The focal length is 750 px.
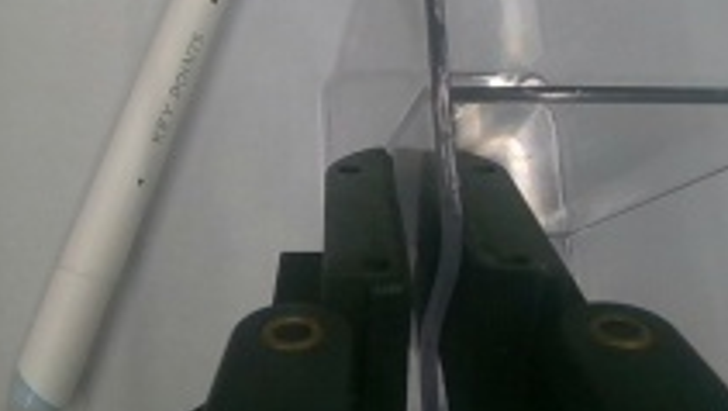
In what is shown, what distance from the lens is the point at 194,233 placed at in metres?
0.173

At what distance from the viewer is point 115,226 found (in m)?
0.160

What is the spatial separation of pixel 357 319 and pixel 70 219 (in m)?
0.116

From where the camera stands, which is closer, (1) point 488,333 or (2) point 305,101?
(1) point 488,333

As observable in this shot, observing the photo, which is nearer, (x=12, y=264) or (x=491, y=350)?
(x=491, y=350)

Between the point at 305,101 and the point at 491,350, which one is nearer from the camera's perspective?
the point at 491,350

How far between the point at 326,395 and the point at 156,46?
0.423 ft

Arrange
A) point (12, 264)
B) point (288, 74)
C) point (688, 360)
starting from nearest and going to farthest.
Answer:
point (688, 360) < point (12, 264) < point (288, 74)

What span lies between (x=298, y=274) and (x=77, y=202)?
0.340 feet

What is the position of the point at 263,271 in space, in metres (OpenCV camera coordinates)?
(-0.023, 0.015, 0.174)

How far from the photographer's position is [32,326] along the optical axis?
154 millimetres

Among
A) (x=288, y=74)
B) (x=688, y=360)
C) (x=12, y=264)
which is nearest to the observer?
(x=688, y=360)

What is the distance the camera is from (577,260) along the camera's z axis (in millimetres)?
188

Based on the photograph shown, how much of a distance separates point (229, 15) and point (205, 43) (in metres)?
0.014

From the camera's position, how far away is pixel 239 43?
18.5cm

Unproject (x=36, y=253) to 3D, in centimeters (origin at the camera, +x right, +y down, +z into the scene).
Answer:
(-7.4, 1.1, 16.6)

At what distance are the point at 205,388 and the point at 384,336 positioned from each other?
104 mm

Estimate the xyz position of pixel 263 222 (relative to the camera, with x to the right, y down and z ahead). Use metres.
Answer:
(-0.024, 0.004, 0.176)

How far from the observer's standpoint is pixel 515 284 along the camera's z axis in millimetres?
74

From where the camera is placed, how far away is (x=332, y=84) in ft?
0.602

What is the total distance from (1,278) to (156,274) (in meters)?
0.034

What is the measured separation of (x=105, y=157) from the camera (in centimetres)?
16.4

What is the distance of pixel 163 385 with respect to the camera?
0.542ft
